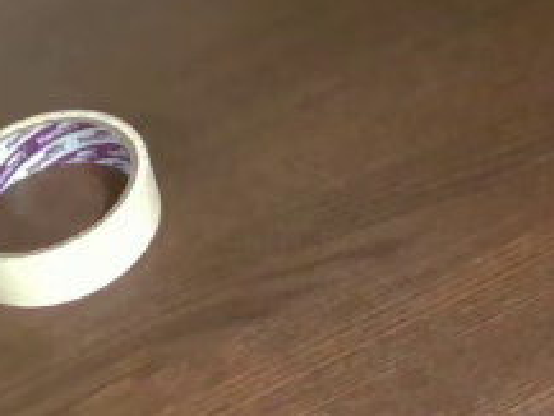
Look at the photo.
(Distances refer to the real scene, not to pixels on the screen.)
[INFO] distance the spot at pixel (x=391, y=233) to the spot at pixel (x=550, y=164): 6.4cm
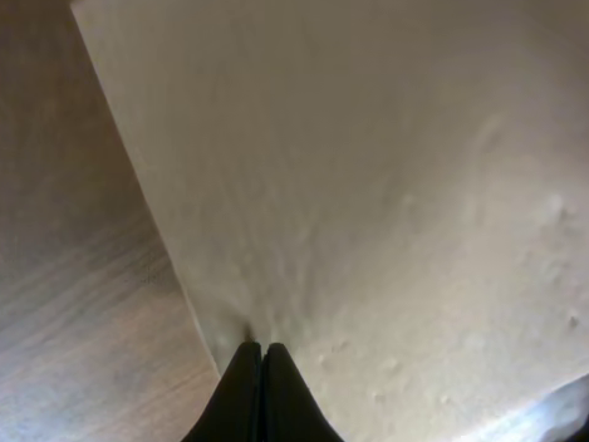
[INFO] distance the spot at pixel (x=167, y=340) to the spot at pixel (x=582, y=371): 33.0cm
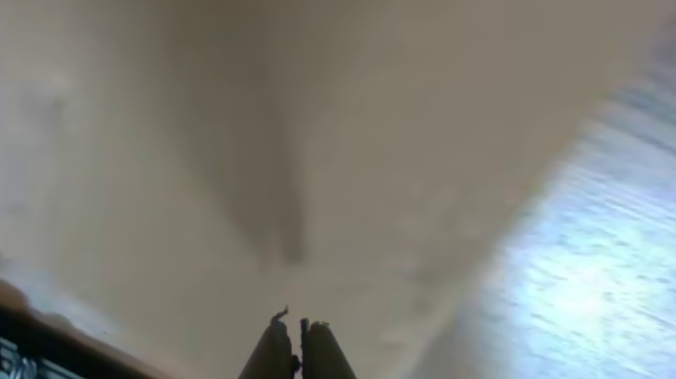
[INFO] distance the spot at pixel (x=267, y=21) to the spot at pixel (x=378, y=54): 4.9cm
